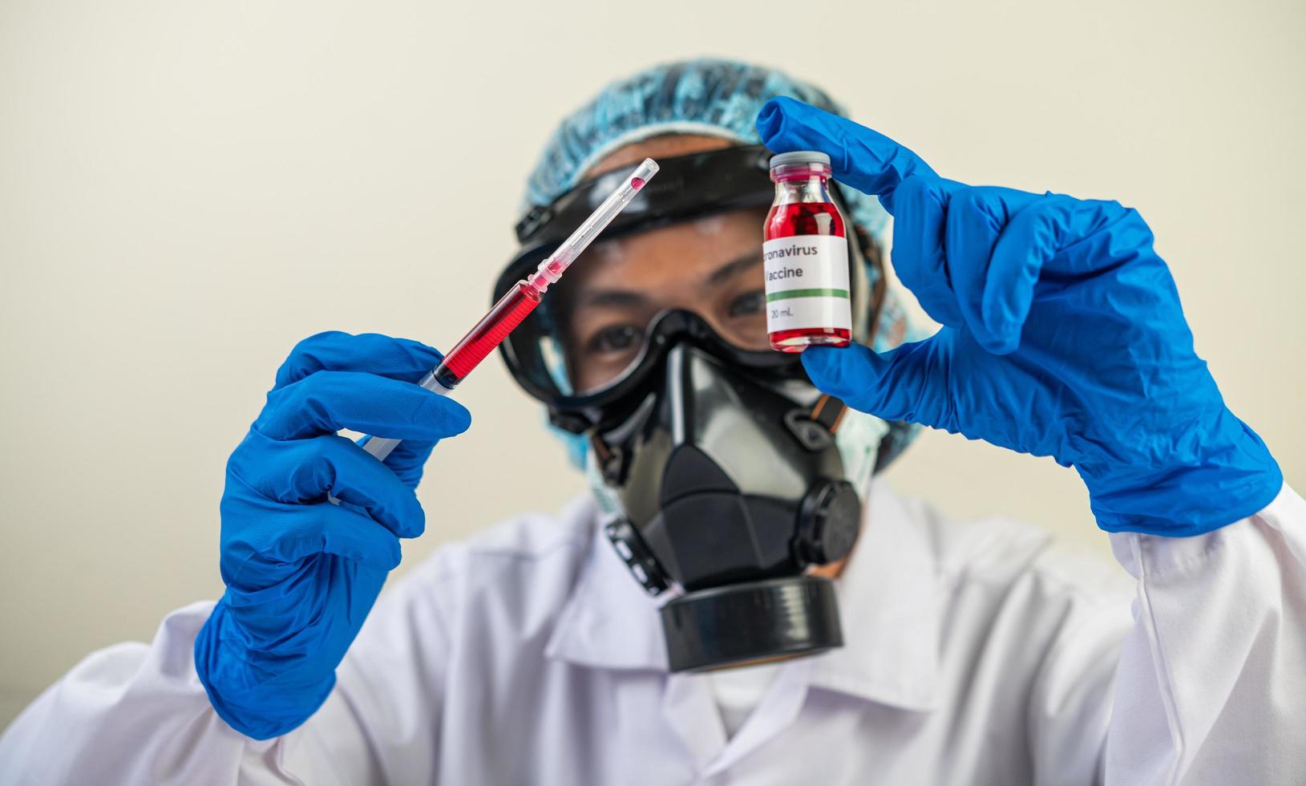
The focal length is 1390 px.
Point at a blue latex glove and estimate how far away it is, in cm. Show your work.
Pixel: (1040, 337)
Endpoints: (762, 110), (1259, 509)
Size in pixels = √((1259 - 762)² + (509 - 110)²) = 637 px
Actual size ≈ 19.4 cm
Distance = focal length · actual size / size in pixels = 1390 · 19.4 / 637 = 42.3 cm
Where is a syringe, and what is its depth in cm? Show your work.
Pixel: (520, 299)
Endpoints: (371, 453), (653, 161)
Size in pixels = √((653 - 371)² + (453 - 161)²) = 406 px
Actual size ≈ 13.3 cm
Distance = focal length · actual size / size in pixels = 1390 · 13.3 / 406 = 45.5 cm
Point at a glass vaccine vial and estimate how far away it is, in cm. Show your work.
Pixel: (806, 257)
Endpoints: (798, 151), (809, 343)
Size in pixels = √((809 - 798)² + (343 - 151)²) = 192 px
Actual size ≈ 5.9 cm
Distance = focal length · actual size / size in pixels = 1390 · 5.9 / 192 = 42.7 cm
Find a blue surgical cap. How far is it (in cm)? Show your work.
Pixel: (676, 114)
Endpoints: (558, 127), (843, 114)
Size in pixels = √((843 - 558)² + (127 - 114)²) = 285 px
Actual size ≈ 12.7 cm
Distance = focal length · actual size / size in pixels = 1390 · 12.7 / 285 = 61.9 cm
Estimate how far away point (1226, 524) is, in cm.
43.2
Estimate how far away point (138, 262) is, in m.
0.739
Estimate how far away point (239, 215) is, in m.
0.743
